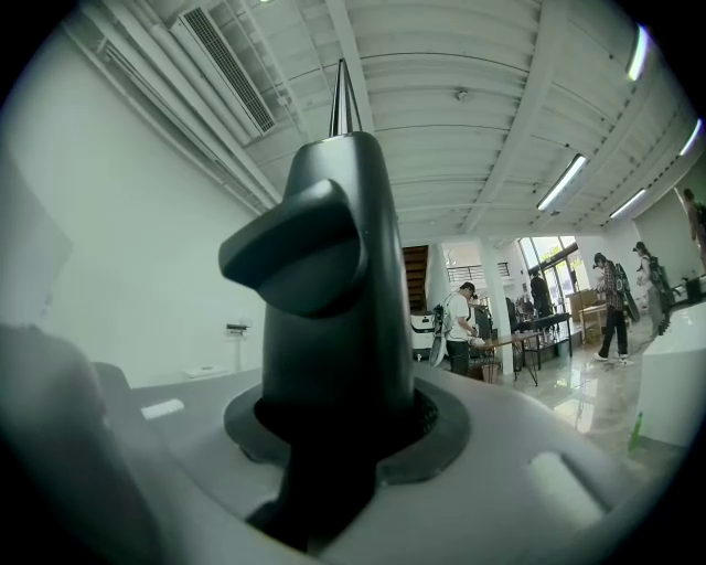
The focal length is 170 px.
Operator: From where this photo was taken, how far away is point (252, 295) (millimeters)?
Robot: 1810mm
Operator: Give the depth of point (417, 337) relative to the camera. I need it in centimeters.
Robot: 319.7cm
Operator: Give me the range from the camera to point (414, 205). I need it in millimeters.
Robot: 2354mm
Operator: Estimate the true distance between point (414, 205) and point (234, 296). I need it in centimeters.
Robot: 270.5cm
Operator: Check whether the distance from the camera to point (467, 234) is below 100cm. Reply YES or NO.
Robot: NO
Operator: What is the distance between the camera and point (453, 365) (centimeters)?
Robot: 179.3cm
